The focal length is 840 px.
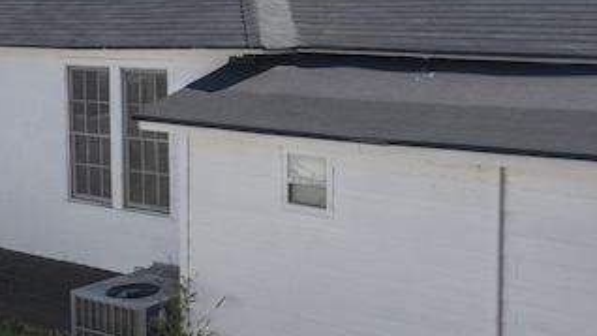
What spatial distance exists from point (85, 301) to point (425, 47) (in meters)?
4.23

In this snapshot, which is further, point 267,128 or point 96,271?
point 96,271

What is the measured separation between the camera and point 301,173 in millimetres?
7404

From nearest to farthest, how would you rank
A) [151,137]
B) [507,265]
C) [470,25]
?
[507,265] < [470,25] < [151,137]

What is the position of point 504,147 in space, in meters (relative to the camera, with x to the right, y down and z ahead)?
(1.43, -0.14, 5.77)

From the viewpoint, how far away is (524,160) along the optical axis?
5.75 metres

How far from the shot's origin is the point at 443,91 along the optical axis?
23.0 ft

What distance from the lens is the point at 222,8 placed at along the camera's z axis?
29.4 feet

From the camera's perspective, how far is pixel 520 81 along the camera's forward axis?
6919 mm

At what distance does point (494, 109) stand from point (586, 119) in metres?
0.75

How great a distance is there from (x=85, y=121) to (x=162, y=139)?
3.86 ft

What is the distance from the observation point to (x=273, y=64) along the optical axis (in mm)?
8497

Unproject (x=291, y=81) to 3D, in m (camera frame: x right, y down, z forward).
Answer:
(-0.06, -0.82, 7.91)

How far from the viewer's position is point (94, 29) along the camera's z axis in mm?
9610

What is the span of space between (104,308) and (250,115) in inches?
105

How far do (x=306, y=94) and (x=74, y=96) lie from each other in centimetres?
385

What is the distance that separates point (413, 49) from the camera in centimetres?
793

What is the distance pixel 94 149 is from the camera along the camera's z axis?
1018 centimetres

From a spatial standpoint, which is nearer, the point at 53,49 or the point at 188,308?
the point at 188,308

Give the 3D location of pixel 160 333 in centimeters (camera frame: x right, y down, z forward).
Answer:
(-132, 158, 836)

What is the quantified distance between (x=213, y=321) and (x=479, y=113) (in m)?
3.38

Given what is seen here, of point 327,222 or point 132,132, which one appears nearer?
point 327,222

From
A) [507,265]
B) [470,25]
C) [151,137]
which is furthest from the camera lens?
[151,137]
